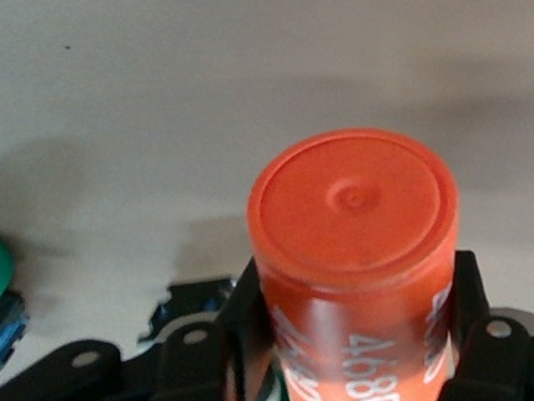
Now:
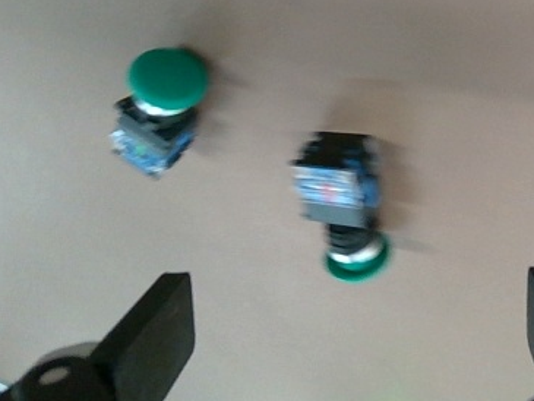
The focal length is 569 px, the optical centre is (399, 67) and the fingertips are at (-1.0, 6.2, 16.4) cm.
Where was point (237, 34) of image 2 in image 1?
[35, 196]
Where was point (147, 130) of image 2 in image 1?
out of view
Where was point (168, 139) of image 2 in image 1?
out of view
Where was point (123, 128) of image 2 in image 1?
out of view
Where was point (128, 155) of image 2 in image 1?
out of view
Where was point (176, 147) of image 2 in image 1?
out of view
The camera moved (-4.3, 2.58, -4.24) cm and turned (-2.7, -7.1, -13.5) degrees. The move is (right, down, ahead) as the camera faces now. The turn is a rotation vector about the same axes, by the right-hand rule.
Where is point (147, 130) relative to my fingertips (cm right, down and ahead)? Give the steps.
Same point in image 1: out of view, so can't triangulate
Estimated depth ≈ 30.3 cm
Right of the camera = (x - centre x) * depth / focal length = (147 - 399) * 30.3 / 569 = -13.4 cm
Down from the camera = (y - centre y) * depth / focal length = (130 - 67) * 30.3 / 569 = 3.4 cm
Offset = (right, down, depth) - fingertips = (-13.4, 3.4, 30.3) - (-1.0, 6.2, 16.4) = (-12.4, -2.8, 13.9) cm
Between the fingers? no
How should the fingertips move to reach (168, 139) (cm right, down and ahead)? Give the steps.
Same point in image 1: out of view, so can't triangulate
Estimated depth ≈ 30.5 cm
Right of the camera = (x - centre x) * depth / focal length = (168 - 399) * 30.5 / 569 = -12.4 cm
Down from the camera = (y - centre y) * depth / focal length = (139 - 67) * 30.5 / 569 = 3.9 cm
Offset = (right, down, depth) - fingertips = (-12.4, 3.9, 30.5) - (-1.0, 6.2, 16.4) = (-11.4, -2.3, 14.1) cm
Between the fingers? no
